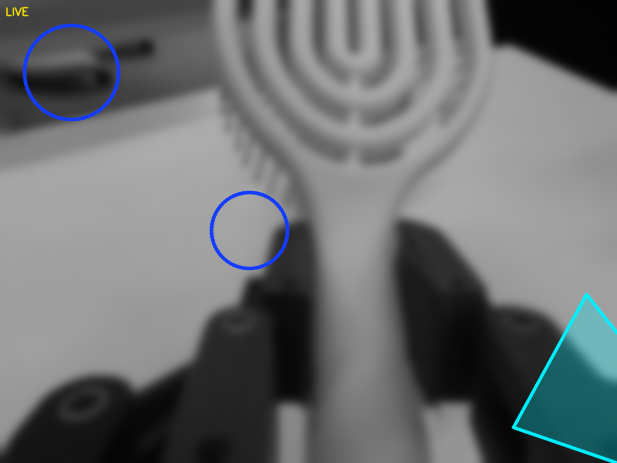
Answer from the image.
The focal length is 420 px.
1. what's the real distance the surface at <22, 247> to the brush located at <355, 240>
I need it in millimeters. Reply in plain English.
Somewhere around 284 mm.
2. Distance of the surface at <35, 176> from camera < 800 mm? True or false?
True.
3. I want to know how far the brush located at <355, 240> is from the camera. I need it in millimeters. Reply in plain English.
I'd estimate 84 mm.
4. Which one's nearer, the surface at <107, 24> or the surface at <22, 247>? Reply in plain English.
The surface at <22, 247> is closer to the camera.
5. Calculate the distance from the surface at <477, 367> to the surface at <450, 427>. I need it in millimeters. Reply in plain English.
~164 mm
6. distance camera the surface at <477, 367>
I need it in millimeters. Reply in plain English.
About 67 mm.
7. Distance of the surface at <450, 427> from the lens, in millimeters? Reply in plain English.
Around 207 mm.
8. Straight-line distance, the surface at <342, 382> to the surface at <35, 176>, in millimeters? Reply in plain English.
They're about 354 mm apart.
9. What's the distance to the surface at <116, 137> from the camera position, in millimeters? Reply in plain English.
About 413 mm from the camera.
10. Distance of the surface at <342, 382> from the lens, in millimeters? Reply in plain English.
Close to 76 mm.
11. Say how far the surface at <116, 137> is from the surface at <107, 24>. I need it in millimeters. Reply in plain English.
Best guess: 1082 mm.
